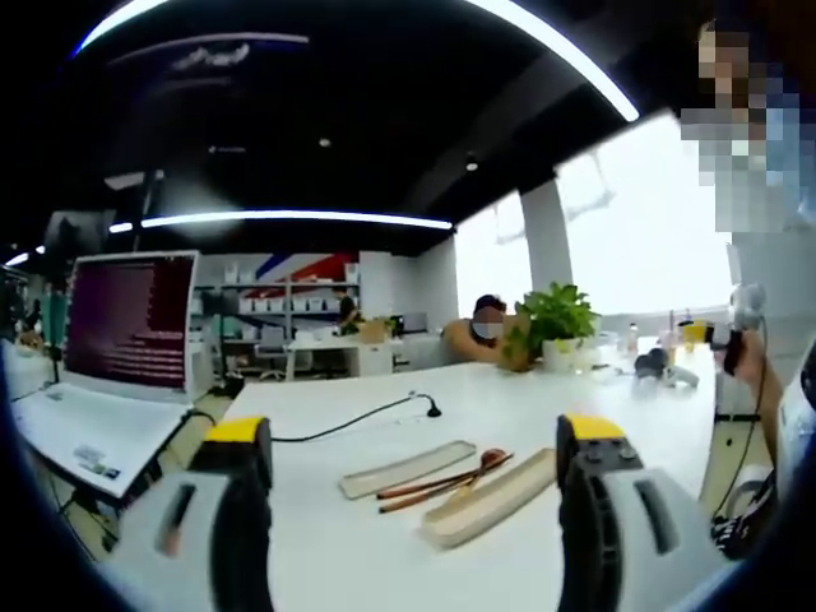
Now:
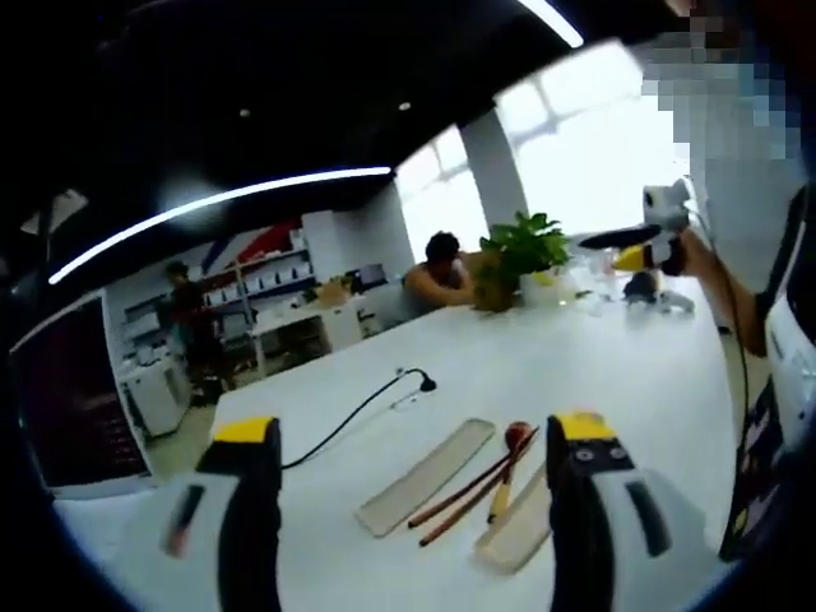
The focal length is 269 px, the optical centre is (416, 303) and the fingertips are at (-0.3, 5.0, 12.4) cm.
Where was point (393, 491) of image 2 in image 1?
[374, 473]
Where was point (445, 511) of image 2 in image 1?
[411, 494]
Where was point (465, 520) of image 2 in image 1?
[424, 503]
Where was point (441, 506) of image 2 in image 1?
[409, 491]
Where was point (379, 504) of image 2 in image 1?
[359, 478]
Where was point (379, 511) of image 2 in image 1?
[357, 483]
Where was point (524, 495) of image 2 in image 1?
[484, 493]
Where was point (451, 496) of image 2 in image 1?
[420, 486]
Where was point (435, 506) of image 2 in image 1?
[404, 489]
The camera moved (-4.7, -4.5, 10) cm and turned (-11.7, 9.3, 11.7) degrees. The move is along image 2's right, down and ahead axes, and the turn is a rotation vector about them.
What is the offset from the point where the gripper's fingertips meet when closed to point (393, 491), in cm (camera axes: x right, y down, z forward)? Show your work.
In image 1: (374, 473)
Lens distortion: too large to triangulate
Depth by eye ≈ 28.7 cm
Right of the camera ≈ -3.0 cm
Down from the camera ≈ 24.5 cm
From the fingertips = (right, down, depth) − fingertips = (-3.0, 24.5, 28.7) − (-0.3, 5.0, 12.4) = (-2.7, 19.5, 16.3) cm
Would the fingertips close on that exact spot? no
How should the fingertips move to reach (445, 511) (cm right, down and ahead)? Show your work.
In image 1: (411, 494)
Lens distortion: too large to triangulate
Depth by eye ≈ 23.8 cm
Right of the camera ≈ 3.4 cm
Down from the camera ≈ 23.9 cm
From the fingertips = (right, down, depth) − fingertips = (3.4, 23.9, 23.8) − (-0.3, 5.0, 12.4) = (3.7, 18.9, 11.4) cm
Would the fingertips close on that exact spot? no
